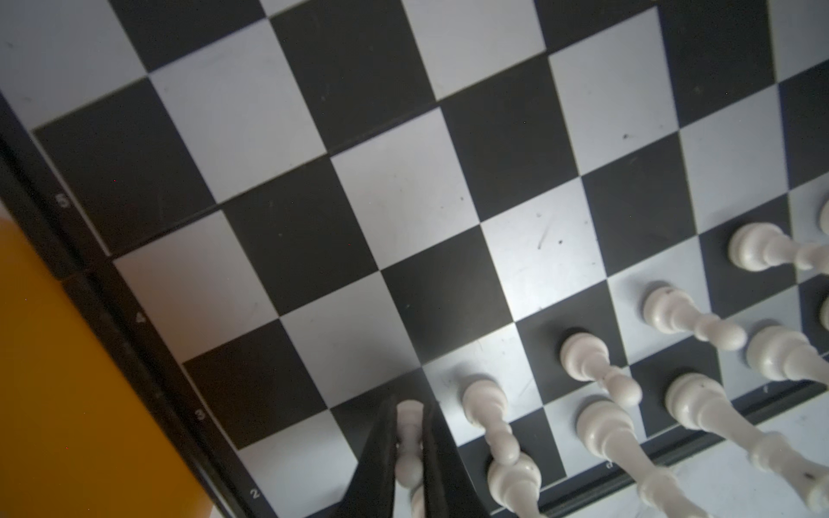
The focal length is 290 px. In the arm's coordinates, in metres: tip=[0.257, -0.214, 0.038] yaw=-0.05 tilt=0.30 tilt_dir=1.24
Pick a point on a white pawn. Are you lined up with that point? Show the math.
White pawn: at (409, 430)
Where the gripper would land: (407, 420)
Error right in the picture: about 0.001 m
Error up in the picture: about 0.001 m
Picture right, in the arm's axes = (cos(yaw), sin(yaw)) = (cos(-0.05), sin(-0.05)) = (0.999, -0.050)
Picture up, in the arm's axes = (-sin(yaw), cos(yaw)) = (0.050, 0.999)
Move = error right * picture right + error up * picture up = 0.001 * (0.999, -0.050) + 0.001 * (0.050, 0.999) = (0.001, 0.001) m
New position = tip + move = (0.257, -0.214) + (0.001, 0.001) = (0.258, -0.213) m
Length of the move = sqrt(0.001^2 + 0.001^2) = 0.001 m
Lined up (within 0.02 m)? 0.001 < 0.02, so yes
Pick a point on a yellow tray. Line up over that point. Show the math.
Yellow tray: at (67, 381)
Where the gripper would land: (407, 420)
Error right in the picture: about -0.091 m
Error up in the picture: about 0.020 m
Picture right, in the arm's axes = (cos(yaw), sin(yaw)) = (cos(-0.05), sin(-0.05)) = (0.999, -0.050)
Picture up, in the arm's axes = (-sin(yaw), cos(yaw)) = (0.050, 0.999)
Move = error right * picture right + error up * picture up = -0.091 * (0.999, -0.050) + 0.020 * (0.050, 0.999) = (-0.090, 0.025) m
New position = tip + move = (0.257, -0.214) + (-0.090, 0.025) = (0.167, -0.189) m
Length of the move = sqrt((-0.090)^2 + 0.025^2) = 0.093 m
Lined up before the move (within 0.02 m)? 0.093 >= 0.02, so no
